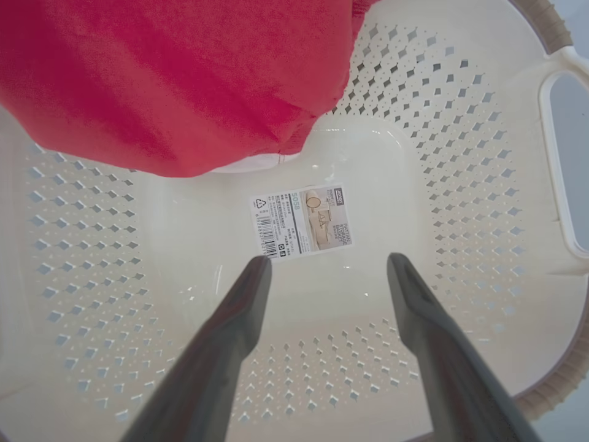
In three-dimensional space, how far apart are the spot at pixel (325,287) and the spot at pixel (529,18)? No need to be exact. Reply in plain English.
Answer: It comes to 9 inches.
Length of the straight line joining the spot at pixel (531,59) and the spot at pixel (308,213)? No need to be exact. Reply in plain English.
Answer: Just about 8 inches.
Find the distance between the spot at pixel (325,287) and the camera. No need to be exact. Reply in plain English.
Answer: About 11 inches.
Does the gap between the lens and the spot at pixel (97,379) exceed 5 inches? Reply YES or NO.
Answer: YES
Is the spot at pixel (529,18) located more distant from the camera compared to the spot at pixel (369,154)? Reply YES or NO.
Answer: NO
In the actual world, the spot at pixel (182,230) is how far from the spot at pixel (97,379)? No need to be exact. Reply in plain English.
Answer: About 5 inches, straight-line.
